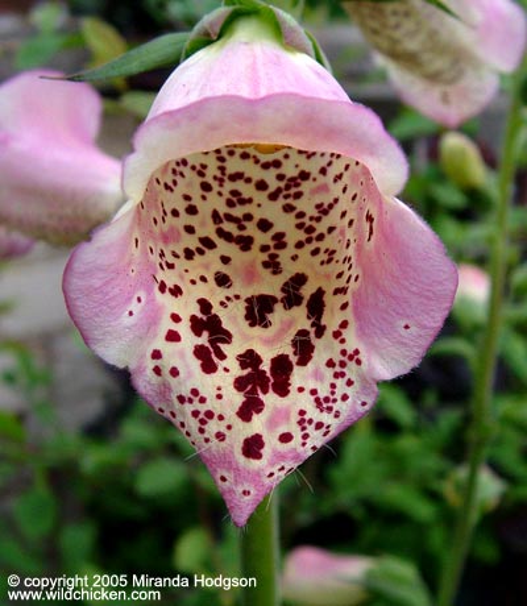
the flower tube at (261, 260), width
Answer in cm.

~3.1 cm

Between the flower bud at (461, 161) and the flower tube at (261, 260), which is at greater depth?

the flower bud

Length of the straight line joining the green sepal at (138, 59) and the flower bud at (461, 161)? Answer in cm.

~8.5 cm

